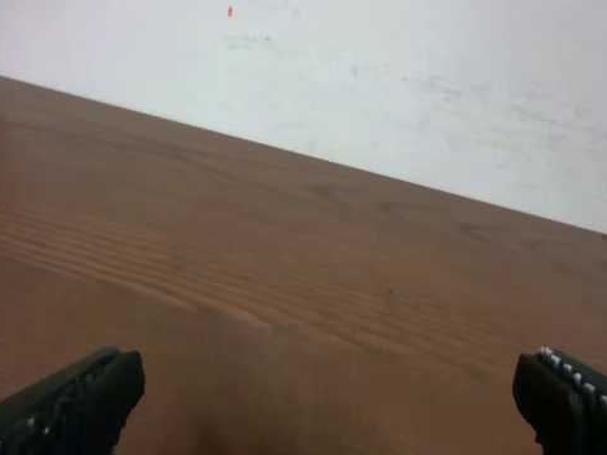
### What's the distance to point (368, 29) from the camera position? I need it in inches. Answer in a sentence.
Point (368, 29) sits 20.5 inches from the camera.

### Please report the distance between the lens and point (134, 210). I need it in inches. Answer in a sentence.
Seen from the camera, point (134, 210) lies at a depth of 16.5 inches.

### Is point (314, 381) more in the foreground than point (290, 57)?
yes

